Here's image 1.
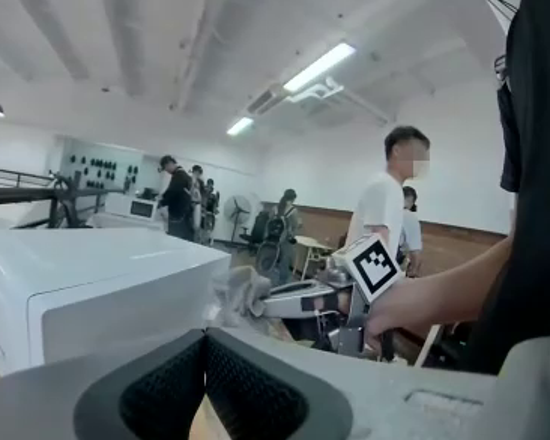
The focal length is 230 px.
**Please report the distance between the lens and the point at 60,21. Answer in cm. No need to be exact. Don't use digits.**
one hundred eighty-five centimetres

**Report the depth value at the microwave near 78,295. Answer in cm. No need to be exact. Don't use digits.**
seventeen centimetres

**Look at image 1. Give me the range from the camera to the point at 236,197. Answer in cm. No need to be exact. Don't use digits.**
five hundred eighty-four centimetres

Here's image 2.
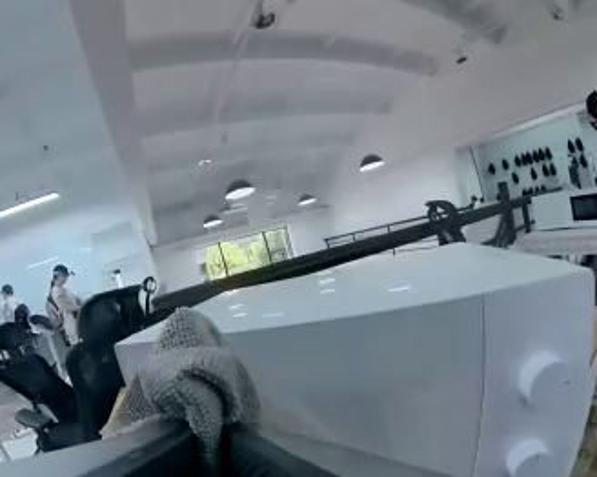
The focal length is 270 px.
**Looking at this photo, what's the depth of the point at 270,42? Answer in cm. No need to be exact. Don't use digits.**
three hundred forty-nine centimetres

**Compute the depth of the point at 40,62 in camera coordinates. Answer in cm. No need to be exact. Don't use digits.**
two hundred two centimetres

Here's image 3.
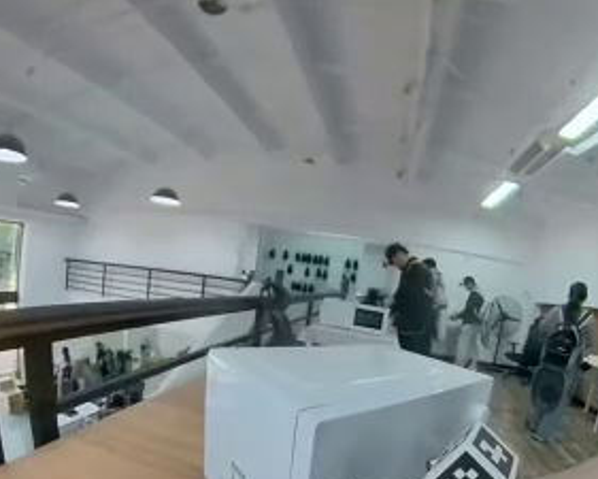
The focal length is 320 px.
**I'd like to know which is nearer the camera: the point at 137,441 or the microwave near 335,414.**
the microwave near 335,414

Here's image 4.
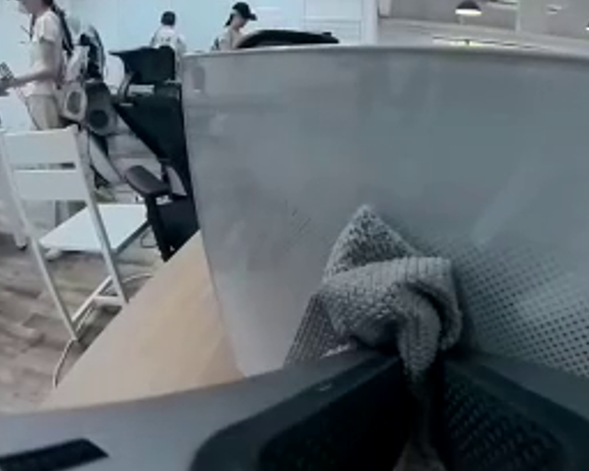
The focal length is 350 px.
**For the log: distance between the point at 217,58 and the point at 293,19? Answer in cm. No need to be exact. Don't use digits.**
five hundred seventy-five centimetres

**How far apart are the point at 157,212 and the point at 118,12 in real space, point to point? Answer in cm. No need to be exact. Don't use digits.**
six hundred thirty-four centimetres

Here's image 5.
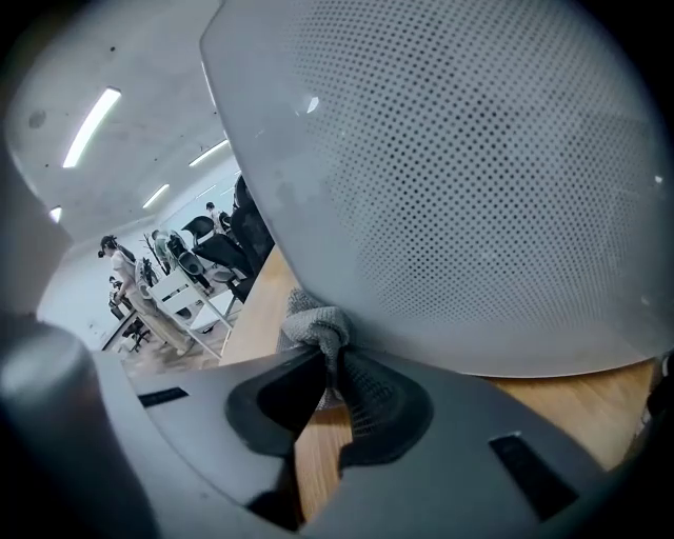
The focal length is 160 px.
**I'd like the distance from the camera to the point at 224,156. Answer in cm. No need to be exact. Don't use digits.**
three hundred sixty-seven centimetres

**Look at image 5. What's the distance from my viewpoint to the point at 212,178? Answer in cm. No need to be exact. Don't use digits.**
four hundred one centimetres

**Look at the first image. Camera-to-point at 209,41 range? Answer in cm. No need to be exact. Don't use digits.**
two hundred seventy-eight centimetres

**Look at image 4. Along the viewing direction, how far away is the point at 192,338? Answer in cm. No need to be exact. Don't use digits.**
thirty-nine centimetres

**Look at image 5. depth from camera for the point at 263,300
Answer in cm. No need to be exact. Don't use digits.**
thirty-two centimetres

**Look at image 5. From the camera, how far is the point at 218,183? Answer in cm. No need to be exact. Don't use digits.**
four hundred sixteen centimetres

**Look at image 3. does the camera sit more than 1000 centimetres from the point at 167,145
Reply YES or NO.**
NO

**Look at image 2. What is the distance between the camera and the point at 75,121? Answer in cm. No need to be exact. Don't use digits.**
three hundred twelve centimetres

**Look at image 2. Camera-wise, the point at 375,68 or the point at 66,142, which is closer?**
the point at 66,142

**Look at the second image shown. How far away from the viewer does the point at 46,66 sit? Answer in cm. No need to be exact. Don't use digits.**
two hundred eleven centimetres

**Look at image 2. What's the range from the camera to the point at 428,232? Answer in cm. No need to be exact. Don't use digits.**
one hundred fifty-three centimetres

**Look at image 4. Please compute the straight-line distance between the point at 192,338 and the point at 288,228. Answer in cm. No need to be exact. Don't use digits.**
twenty-eight centimetres

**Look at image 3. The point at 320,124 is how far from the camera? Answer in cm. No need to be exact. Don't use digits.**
five hundred four centimetres

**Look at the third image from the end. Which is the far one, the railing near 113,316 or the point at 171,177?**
the point at 171,177

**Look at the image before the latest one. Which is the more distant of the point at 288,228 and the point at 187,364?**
the point at 187,364

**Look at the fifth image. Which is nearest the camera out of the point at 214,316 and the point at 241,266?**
the point at 214,316

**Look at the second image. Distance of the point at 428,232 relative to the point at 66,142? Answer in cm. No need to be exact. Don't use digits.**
four hundred ninety-one centimetres

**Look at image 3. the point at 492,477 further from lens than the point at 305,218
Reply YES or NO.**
NO

